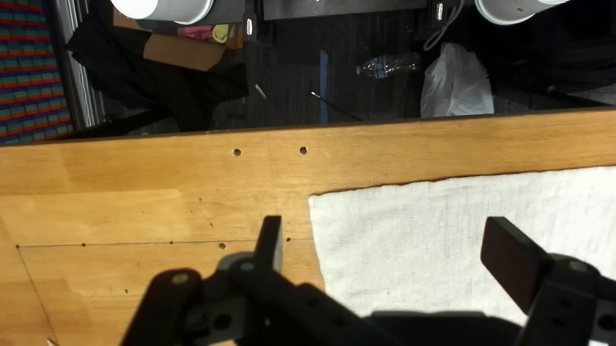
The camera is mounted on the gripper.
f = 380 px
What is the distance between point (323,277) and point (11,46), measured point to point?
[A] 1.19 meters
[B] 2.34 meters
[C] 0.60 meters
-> A
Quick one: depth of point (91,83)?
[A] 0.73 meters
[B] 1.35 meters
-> B
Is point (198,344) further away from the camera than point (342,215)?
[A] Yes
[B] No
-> B
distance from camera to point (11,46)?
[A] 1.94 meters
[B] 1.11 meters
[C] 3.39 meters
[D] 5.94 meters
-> B
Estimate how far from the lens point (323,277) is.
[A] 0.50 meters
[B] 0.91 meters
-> A
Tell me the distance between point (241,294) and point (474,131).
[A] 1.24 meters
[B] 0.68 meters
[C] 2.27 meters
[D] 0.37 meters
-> D
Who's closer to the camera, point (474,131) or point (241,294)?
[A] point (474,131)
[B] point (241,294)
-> B
